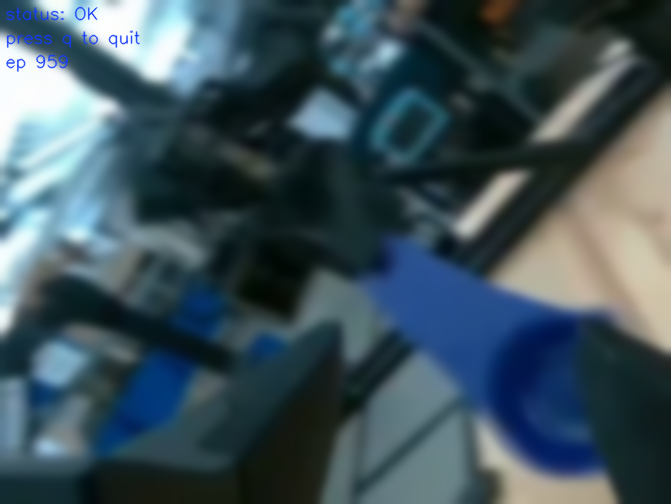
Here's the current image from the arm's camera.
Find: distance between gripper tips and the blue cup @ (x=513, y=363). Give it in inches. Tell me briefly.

Something like 2.2 inches.

